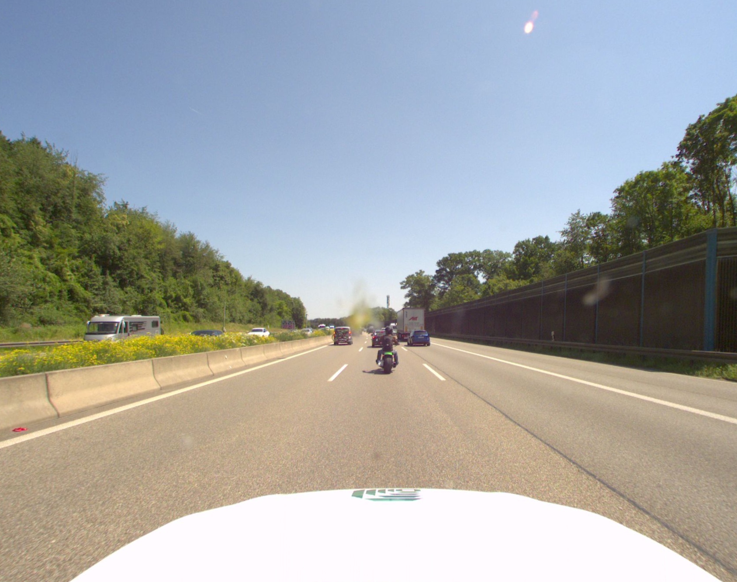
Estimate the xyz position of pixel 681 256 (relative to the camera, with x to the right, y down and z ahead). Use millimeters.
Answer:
(12202, -1265, 16301)

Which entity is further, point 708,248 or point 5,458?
point 708,248

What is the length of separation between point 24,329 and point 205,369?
3072 cm

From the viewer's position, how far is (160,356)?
12331mm

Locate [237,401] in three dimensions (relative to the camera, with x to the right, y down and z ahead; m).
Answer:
(-2.85, 2.42, 9.20)

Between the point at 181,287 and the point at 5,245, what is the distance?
33.2m

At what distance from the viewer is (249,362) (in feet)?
61.6

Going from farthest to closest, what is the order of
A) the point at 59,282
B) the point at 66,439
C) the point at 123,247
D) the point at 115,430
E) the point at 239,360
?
the point at 123,247
the point at 59,282
the point at 239,360
the point at 115,430
the point at 66,439

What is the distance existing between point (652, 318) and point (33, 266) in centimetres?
5622

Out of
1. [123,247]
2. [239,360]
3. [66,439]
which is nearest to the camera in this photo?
[66,439]

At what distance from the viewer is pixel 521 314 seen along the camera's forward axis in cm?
3458

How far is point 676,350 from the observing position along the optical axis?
14177 millimetres

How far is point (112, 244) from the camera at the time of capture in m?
57.5

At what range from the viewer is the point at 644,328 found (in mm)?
18259

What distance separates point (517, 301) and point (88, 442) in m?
34.2

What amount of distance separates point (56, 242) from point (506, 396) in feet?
196

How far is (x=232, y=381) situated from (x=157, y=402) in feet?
12.6

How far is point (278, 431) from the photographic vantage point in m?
6.25

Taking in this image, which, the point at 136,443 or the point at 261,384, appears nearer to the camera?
the point at 136,443

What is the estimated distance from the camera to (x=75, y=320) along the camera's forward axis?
149ft

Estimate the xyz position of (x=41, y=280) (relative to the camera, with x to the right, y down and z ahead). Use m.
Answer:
(-33.48, -0.82, 44.82)

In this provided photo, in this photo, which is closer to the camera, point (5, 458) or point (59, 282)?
point (5, 458)

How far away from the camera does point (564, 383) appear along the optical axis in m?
11.0
